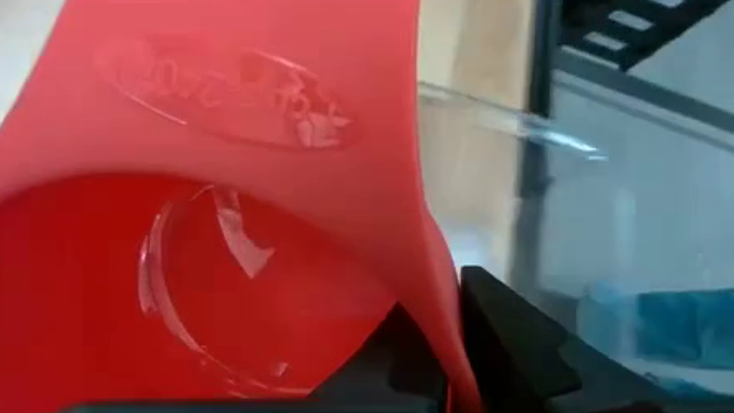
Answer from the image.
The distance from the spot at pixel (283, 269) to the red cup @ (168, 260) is 1.1 in.
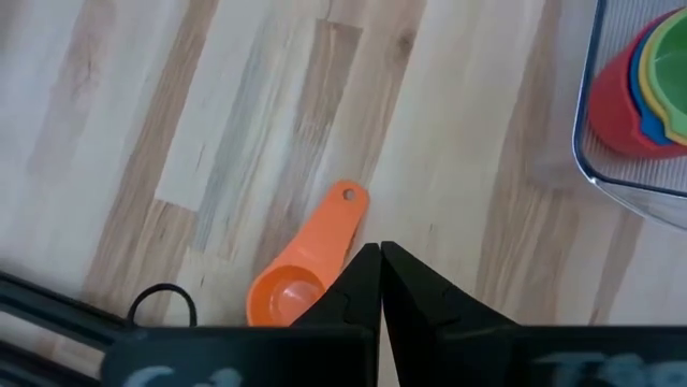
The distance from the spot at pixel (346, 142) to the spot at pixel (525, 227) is 5.9 in.
